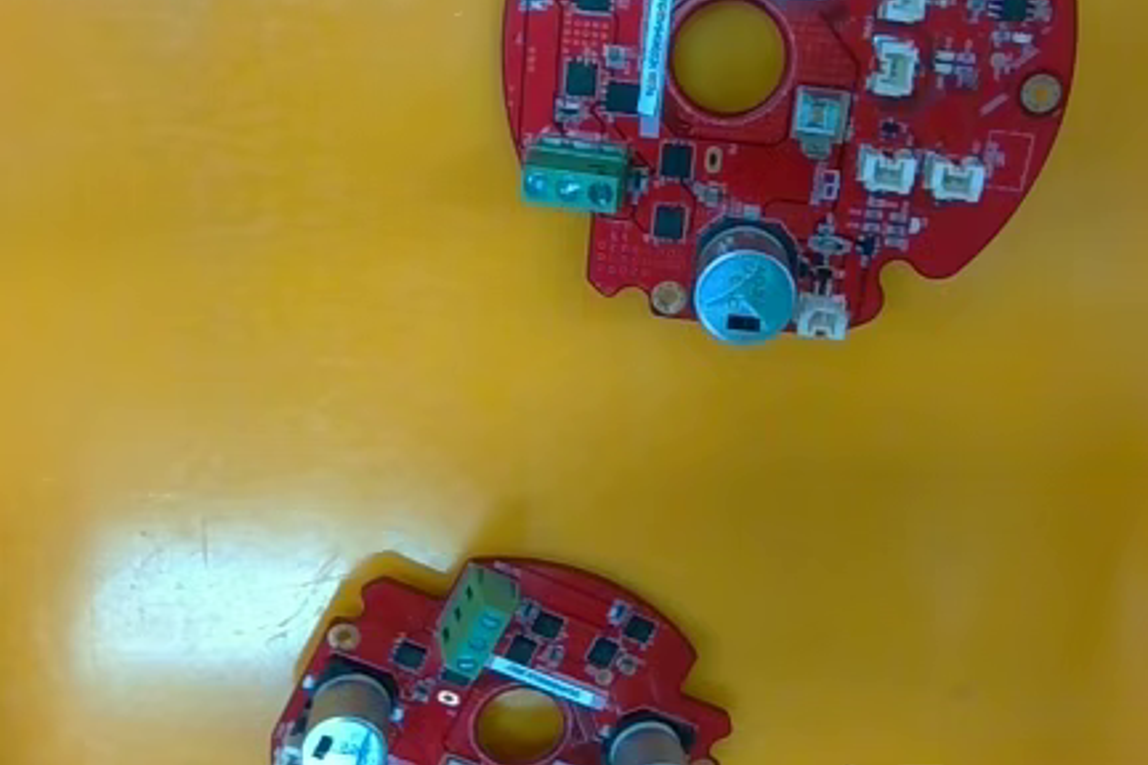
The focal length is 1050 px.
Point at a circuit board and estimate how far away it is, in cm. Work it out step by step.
Location: (928, 54)
Opposite edges: (507, 22), (1071, 75)
Size in the image = sqrt((1071 - 507)**2 + (75 - 22)**2) = 566 px
Physical size ~ 9.1 cm
Depth = focal length * physical size / size in the image = 1050 * 9.1 / 566 = 16.9 cm
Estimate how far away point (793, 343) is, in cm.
19.8
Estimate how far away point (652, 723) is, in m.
0.22
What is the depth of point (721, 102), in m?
0.17
